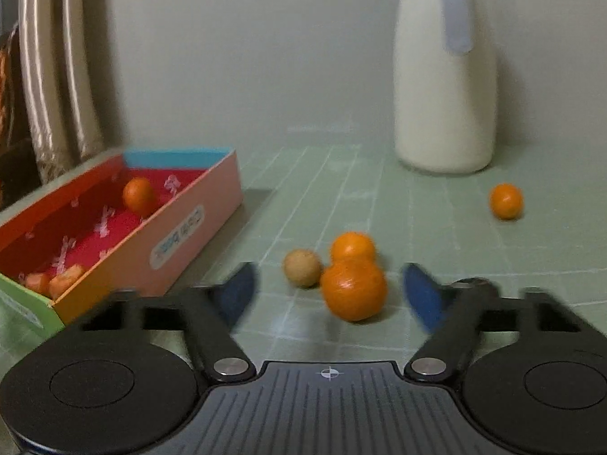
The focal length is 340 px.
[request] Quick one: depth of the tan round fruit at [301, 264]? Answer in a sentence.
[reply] I'd estimate 211 millimetres.
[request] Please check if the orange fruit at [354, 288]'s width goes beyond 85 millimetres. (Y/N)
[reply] N.
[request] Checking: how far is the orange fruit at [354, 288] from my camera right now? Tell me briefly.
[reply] 175 millimetres or so.
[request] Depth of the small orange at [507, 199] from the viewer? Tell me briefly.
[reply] Looks like 265 millimetres.
